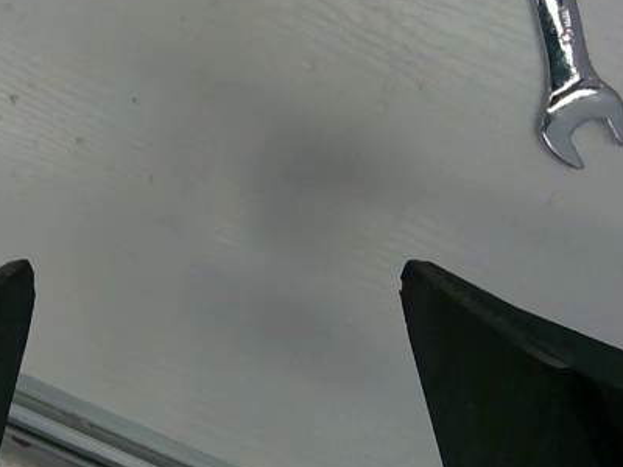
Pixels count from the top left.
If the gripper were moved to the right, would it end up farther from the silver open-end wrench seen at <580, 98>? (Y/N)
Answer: N
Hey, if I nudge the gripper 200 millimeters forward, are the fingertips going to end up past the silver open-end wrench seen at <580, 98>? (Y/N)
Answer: Y
